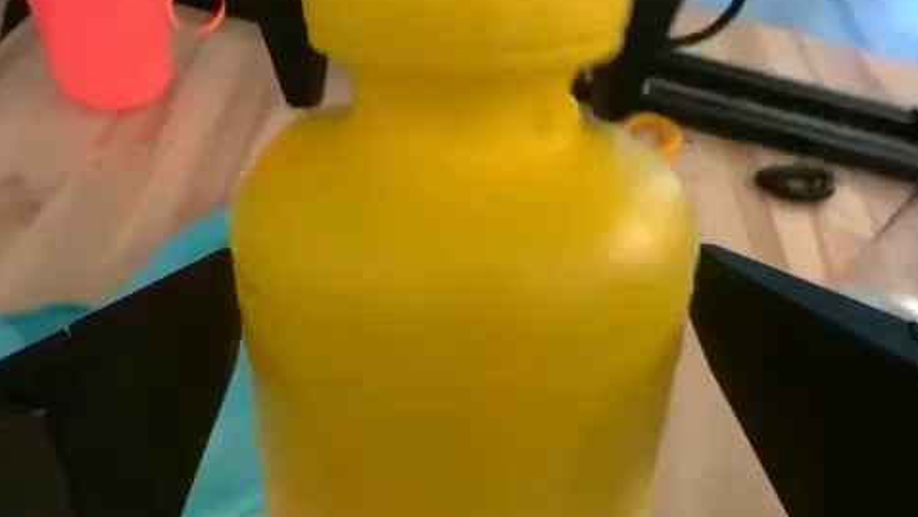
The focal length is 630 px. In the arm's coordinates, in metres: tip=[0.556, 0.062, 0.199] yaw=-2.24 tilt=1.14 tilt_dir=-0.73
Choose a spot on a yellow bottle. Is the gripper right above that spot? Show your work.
Yellow bottle: pixel (465, 237)
Going straight down, the gripper lands at: (482, 280)
Offset right in the image ~ -0.010 m
Offset up in the image ~ -0.018 m (as if seen from straight overhead; perspective puts the point's pixel above the landing spot)
Image right, in the arm's axes = (cos(yaw), sin(yaw)) = (cos(-2.24), sin(-2.24)) = (-0.620, -0.784)
Image up, in the arm's axes = (-sin(yaw), cos(yaw)) = (0.784, -0.620)
Move = offset right * image right + offset up * image up = -0.010 * (-0.620, -0.784) + (-0.018) * (0.784, -0.620) = (-0.008, 0.019) m
Target = tip + move = (0.556, 0.062) + (-0.008, 0.019) = (0.548, 0.081) m
Length of the move = sqrt((-0.008)**2 + 0.019**2) = 0.021 m
Lined up (within 0.02 m)? 0.021 >= 0.02, so no
